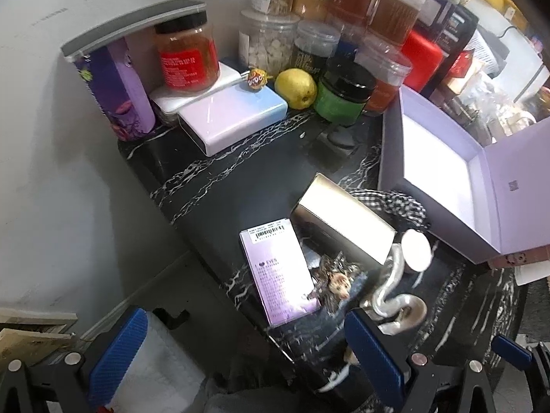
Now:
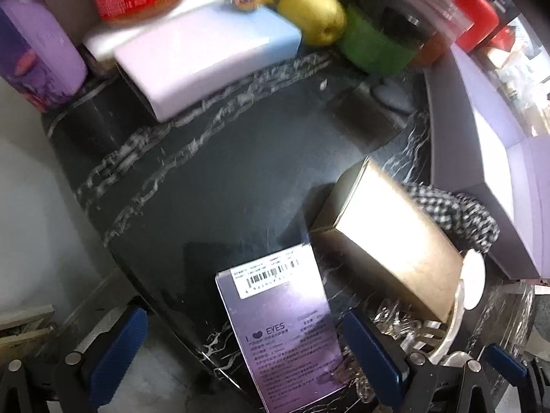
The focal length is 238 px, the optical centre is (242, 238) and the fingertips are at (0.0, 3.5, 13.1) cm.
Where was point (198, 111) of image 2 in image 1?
[228, 152]
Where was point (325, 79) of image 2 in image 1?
[303, 131]
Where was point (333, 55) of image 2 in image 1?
[311, 114]
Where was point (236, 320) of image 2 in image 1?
[250, 255]
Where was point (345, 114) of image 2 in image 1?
[314, 152]
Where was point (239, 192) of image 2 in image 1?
[252, 195]
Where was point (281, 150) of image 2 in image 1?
[275, 174]
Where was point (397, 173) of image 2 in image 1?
[349, 185]
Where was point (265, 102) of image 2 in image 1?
[267, 148]
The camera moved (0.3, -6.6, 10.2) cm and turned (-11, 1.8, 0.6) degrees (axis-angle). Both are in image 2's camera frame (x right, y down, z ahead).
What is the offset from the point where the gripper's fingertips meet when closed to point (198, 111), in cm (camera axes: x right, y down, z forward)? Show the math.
Match in image 1: (228, 152)
Lens distortion: too large to triangulate
Estimated depth ≈ 13.7 cm
Right of the camera ≈ -2.9 cm
Down from the camera ≈ -8.2 cm
Offset = (right, down, depth) - fingertips = (-2.9, -8.2, 13.7) - (0.0, 3.5, 13.1) = (-2.9, -11.7, 0.6) cm
Would the fingertips close on that exact spot? no
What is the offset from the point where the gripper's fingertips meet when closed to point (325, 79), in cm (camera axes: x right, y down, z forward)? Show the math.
Match in image 1: (303, 131)
Lens distortion: too large to triangulate
Estimated depth ≈ 15.2 cm
Right of the camera ≈ 6.6 cm
Down from the camera ≈ -12.8 cm
Offset = (right, down, depth) - fingertips = (6.6, -12.8, 15.2) - (0.0, 3.5, 13.1) = (6.6, -16.3, 2.1) cm
Would the fingertips close on that exact spot? no
